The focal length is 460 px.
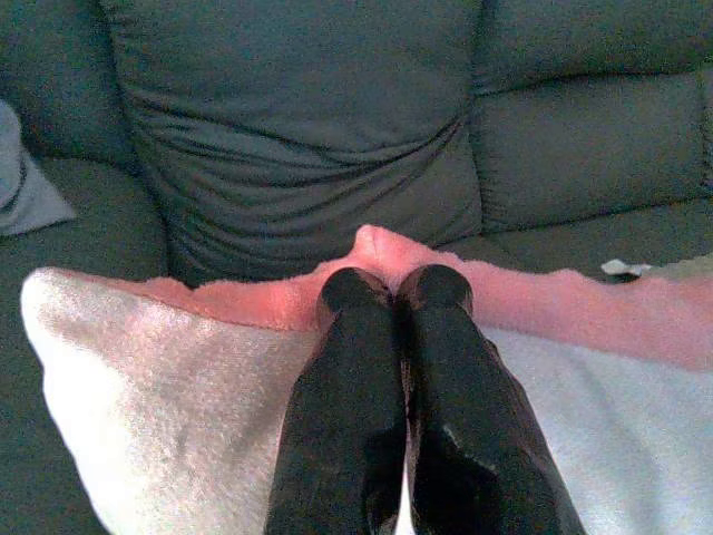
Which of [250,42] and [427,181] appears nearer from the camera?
[250,42]

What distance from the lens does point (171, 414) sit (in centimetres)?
9.5

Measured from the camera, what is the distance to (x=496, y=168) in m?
0.764

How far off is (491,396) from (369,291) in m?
0.035

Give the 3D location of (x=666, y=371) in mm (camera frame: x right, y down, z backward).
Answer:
(77, 26, -114)

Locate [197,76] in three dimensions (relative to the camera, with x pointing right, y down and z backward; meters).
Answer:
(-0.191, -0.223, -0.527)

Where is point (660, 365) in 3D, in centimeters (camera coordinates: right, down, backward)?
(7.7, 2.5, -11.5)

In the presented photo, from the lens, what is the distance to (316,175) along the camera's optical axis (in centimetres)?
59.9

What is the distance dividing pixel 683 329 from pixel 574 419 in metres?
0.047

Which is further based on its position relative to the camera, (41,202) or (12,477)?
(41,202)

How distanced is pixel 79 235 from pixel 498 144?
623 mm

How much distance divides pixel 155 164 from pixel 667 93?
91.9 cm

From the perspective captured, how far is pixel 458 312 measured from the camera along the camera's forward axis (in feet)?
0.256

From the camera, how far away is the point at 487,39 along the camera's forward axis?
2.287ft

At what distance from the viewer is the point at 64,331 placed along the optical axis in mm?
105

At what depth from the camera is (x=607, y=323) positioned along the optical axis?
0.121m

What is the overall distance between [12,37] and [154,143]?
180mm

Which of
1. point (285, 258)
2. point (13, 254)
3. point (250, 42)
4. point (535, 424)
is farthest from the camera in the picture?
point (285, 258)

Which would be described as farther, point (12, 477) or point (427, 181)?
point (427, 181)

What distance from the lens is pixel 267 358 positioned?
0.101 metres

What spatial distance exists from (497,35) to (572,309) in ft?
2.300

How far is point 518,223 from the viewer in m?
0.794

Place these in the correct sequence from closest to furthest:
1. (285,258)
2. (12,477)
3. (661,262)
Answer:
(12,477)
(285,258)
(661,262)
